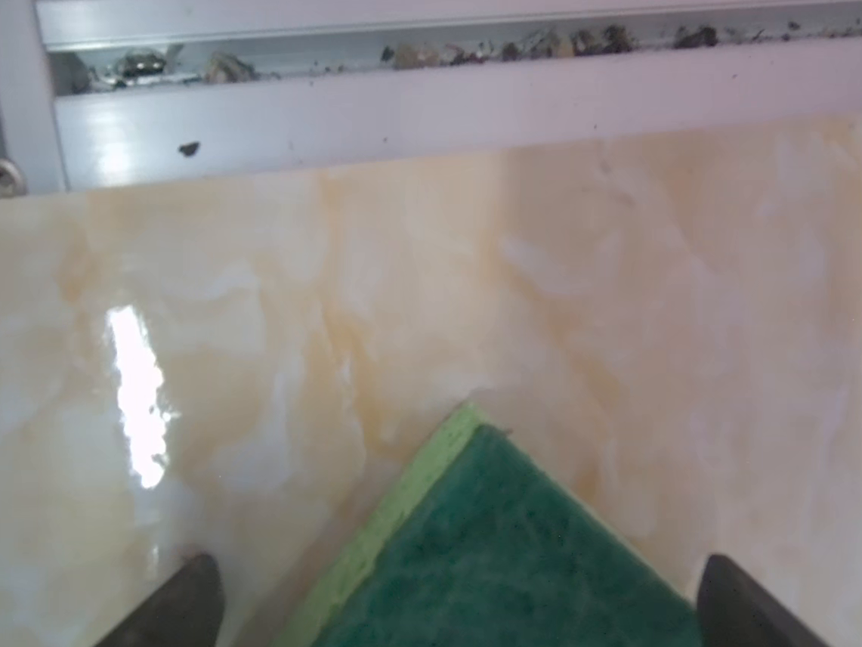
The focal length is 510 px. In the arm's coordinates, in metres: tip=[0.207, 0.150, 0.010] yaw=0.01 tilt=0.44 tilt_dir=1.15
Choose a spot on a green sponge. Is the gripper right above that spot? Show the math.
Green sponge: at (478, 620)
Going straight down, the gripper lands at: (450, 587)
Error right in the picture ~ 0.002 m
Error up in the picture ~ 0.002 m
Picture right, in the arm's axes = (cos(yaw), sin(yaw)) = (cos(0.01), sin(0.01)) = (1.000, 0.010)
Picture up, in the arm's axes = (-sin(yaw), cos(yaw)) = (-0.010, 1.000)
Move = error right * picture right + error up * picture up = 0.002 * (1.000, 0.010) + 0.002 * (-0.010, 1.000) = (0.002, 0.002) m
Goal = tip + move = (0.207, 0.150) + (0.002, 0.002) = (0.209, 0.152) m
Distance to move = sqrt(0.002**2 + 0.002**2) = 0.003 m
Lined up (within 0.02 m)? 0.003 < 0.02, so yes
